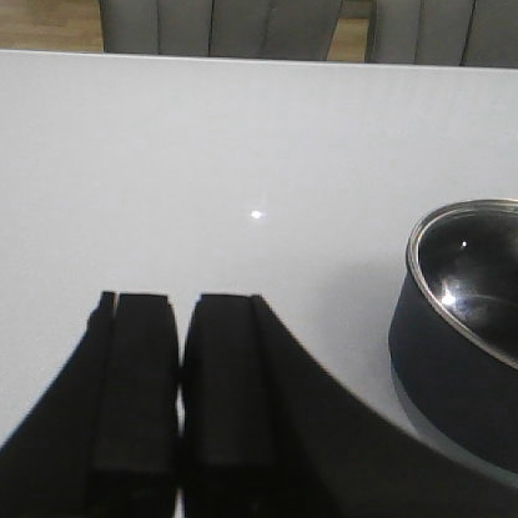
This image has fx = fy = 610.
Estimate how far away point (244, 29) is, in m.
1.30
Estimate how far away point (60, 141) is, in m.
0.65
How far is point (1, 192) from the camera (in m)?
0.57
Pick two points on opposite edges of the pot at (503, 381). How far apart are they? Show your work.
True size ~ 17.2 cm
Edges: (488, 200), (488, 459)
Size in pixels = 459 - 200 = 259 px
